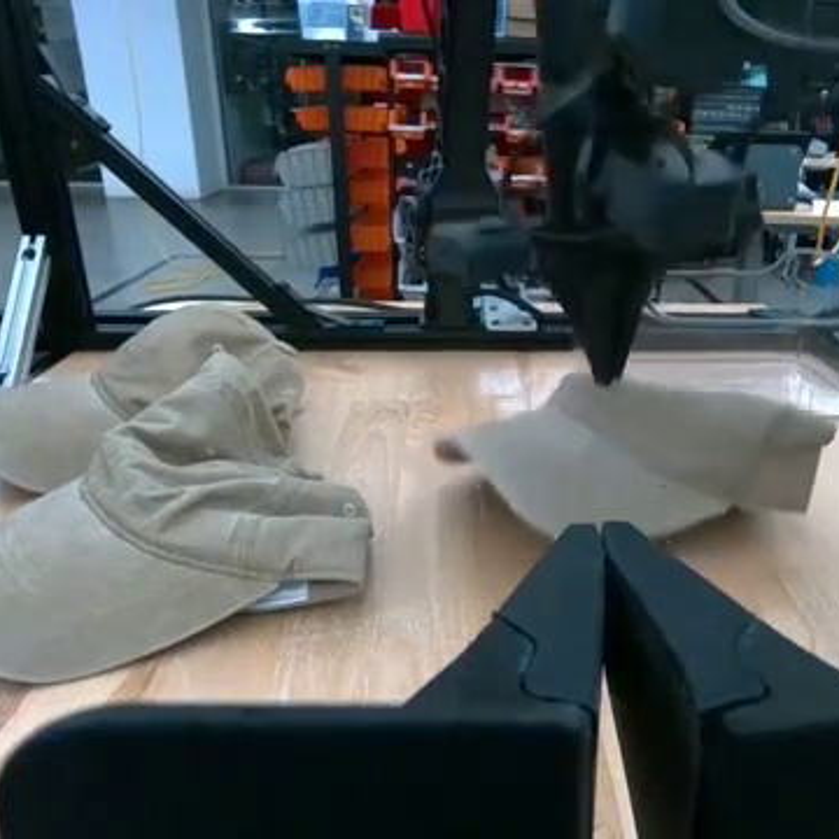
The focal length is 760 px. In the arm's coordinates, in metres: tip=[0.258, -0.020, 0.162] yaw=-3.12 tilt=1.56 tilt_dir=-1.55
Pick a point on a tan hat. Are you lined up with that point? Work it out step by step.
Tan hat: pixel (639, 453)
Going straight down, the gripper lands: below the picture
Gap right in the picture ≈ 0.056 m
Gap up in the picture ≈ 0.296 m
Picture right, in the arm's axes = (cos(yaw), sin(yaw)) = (cos(-3.12), sin(-3.12)) = (-1.000, -0.022)
Picture up, in the arm's axes = (-sin(yaw), cos(yaw)) = (0.022, -1.000)
Move = gap right · picture right + gap up · picture up = 0.056 · (-1.000, -0.022) + 0.296 · (0.022, -1.000) = (-0.049, -0.297) m
Goal = tip + move = (0.258, -0.020) + (-0.049, -0.297) = (0.209, -0.317) m
Length of the move = √((-0.049)² + (-0.297)²) = 0.301 m
Lined up (within 0.02 m)? 0.301 ≥ 0.02, so no
